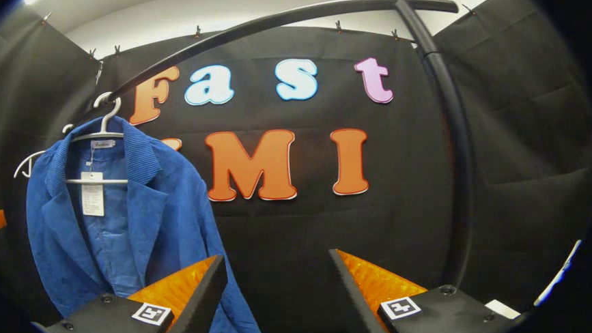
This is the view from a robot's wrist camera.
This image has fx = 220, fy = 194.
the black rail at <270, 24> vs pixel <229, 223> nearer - The black rail at <270, 24>
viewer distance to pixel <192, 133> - 864 mm
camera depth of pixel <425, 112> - 1007 mm
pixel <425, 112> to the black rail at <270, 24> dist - 1125 mm
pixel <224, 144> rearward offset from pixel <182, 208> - 507 mm
